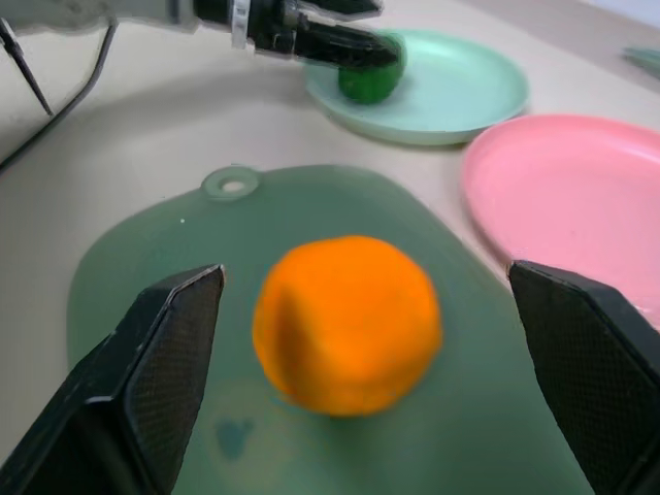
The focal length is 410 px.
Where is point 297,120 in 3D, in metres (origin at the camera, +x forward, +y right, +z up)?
(0.335, -0.022, 0.105)

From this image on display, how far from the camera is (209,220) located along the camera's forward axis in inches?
9.85

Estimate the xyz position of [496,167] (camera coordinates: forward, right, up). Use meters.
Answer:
(0.288, 0.122, 0.057)

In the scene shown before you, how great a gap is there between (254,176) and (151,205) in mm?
70

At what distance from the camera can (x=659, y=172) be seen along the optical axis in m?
0.283

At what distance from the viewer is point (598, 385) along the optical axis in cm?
6.7

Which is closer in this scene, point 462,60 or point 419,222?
point 419,222

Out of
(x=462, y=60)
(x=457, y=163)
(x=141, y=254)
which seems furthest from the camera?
(x=462, y=60)

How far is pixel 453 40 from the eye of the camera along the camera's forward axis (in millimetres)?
399

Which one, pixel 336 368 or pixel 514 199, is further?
pixel 514 199

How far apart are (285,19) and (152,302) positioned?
0.269 m

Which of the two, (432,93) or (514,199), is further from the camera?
(432,93)

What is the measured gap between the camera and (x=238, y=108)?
0.346m

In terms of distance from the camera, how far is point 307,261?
0.501 feet

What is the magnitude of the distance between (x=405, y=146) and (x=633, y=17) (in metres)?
0.462

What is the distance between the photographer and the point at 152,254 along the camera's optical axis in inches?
9.06

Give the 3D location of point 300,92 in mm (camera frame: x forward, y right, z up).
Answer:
(367, -22, 140)

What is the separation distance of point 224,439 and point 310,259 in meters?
0.081

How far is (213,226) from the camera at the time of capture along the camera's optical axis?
0.247 m

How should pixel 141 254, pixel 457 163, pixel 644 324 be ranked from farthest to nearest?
pixel 457 163 > pixel 141 254 > pixel 644 324

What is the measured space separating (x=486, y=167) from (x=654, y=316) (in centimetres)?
13.5

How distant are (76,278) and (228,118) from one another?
17.9cm

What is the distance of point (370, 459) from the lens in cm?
15.6
